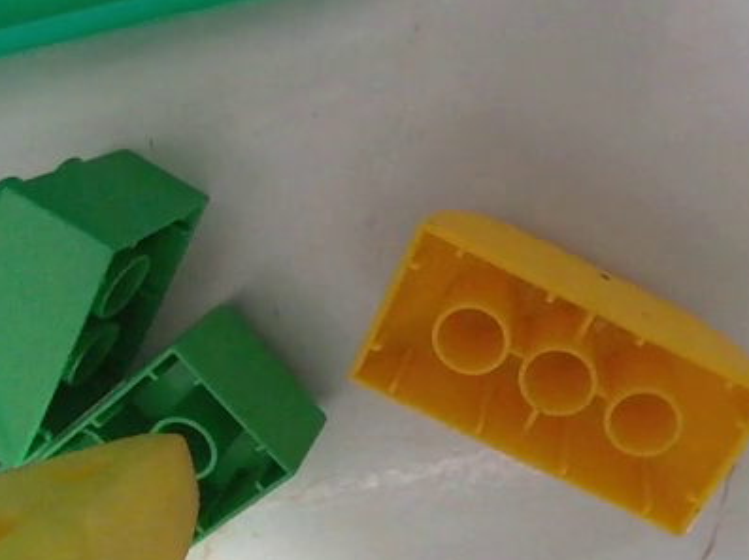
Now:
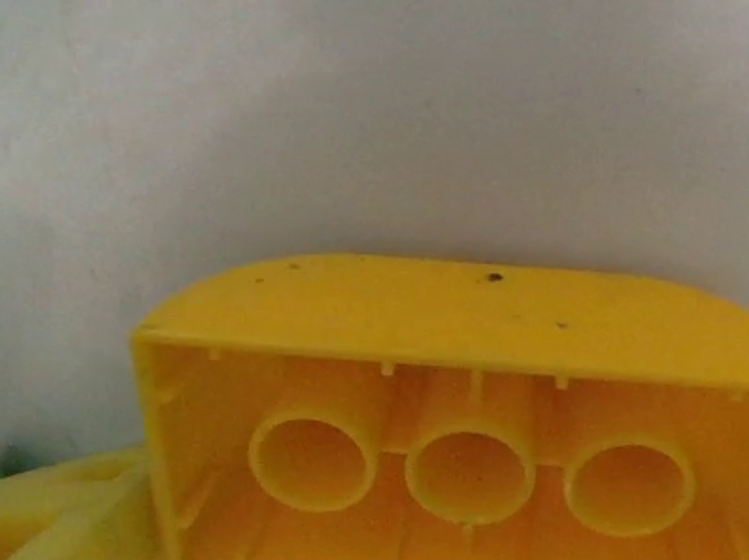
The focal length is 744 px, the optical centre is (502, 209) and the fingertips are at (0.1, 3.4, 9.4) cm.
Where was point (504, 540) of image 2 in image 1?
[547, 435]
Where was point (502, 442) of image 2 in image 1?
[586, 366]
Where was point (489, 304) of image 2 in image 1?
[605, 290]
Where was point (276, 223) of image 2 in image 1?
[475, 206]
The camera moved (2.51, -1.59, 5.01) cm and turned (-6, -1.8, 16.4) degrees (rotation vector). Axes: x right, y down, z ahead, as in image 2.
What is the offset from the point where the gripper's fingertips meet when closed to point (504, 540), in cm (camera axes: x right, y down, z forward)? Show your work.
Same point in image 1: (547, 435)
Lens distortion: small
Without the rotation = (547, 435) rotated by (6, 1.8, -16.4) degrees = (619, 329)
Shift in y = 329 - 540 = -211 px
Pixels from centre = 329 - 209 = 120 px
Depth = (focal length × move down - pixels from centre × move ahead) / shift = (744 × (-1.59) - 120 × 5.01) / (-211) = (-1182.96 - 601.2) / (-211) = -1784.16 / (-211) = 8.5 cm
Right of the camera = (x - centre x) × depth / focal length = (504 - 502) × 8.5 / 744 = 0.0 cm
Down from the camera = (y - centre y) × depth / focal length = (540 - 209) × 8.5 / 744 = 3.8 cm
Offset = (right, down, depth) - fingertips = (0.0, 3.8, 8.5) - (0.1, 3.4, 9.4) = (-0.1, 0.4, -0.9) cm
Between the fingers? yes
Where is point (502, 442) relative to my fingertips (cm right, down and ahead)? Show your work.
Same point in image 1: (586, 366)
Lens distortion: small
Without the rotation = (586, 366) rotated by (6, 1.8, -16.4) degrees = (638, 255)
Shift in y = 255 - 442 = -187 px
Pixels from centre = 255 - 209 = 46 px
Depth = (focal length × move down - pixels from centre × move ahead) / shift = (744 × (-1.59) - 46 × 5.01) / (-187) = (-1182.96 - 230.46) / (-187) = -1413.42 / (-187) = 7.6 cm
Right of the camera = (x - centre x) × depth / focal length = (502 - 502) × 7.6 / 744 = 0.0 cm
Down from the camera = (y - centre y) × depth / focal length = (442 - 209) × 7.6 / 744 = 2.4 cm
Offset = (right, down, depth) - fingertips = (0.0, 2.4, 7.6) - (0.1, 3.4, 9.4) = (-0.1, -1.0, -1.8) cm
Between the fingers? maybe
